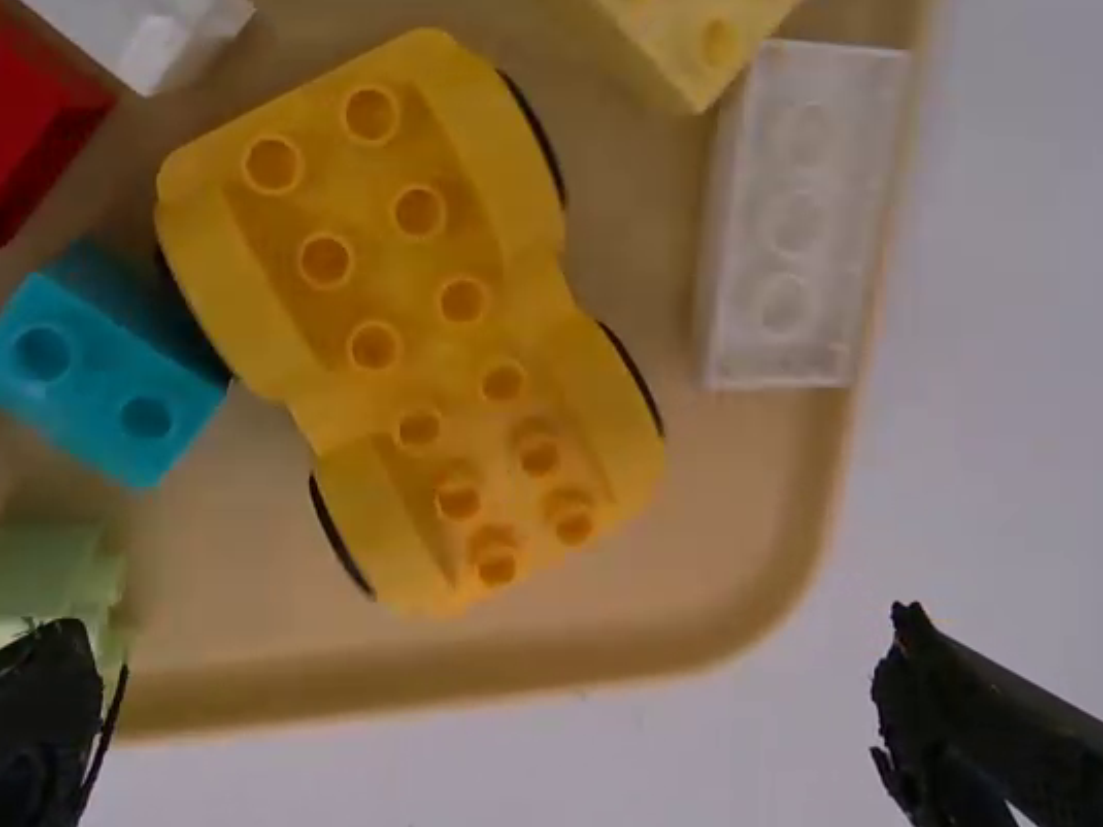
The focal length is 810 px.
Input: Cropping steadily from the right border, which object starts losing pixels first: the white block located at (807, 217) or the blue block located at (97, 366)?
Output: The white block
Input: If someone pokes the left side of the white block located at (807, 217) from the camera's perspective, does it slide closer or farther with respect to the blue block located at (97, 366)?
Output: Farther
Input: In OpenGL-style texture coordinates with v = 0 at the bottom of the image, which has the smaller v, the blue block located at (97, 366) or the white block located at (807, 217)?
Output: The blue block
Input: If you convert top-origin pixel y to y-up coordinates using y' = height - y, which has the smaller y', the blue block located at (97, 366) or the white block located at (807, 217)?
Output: The blue block
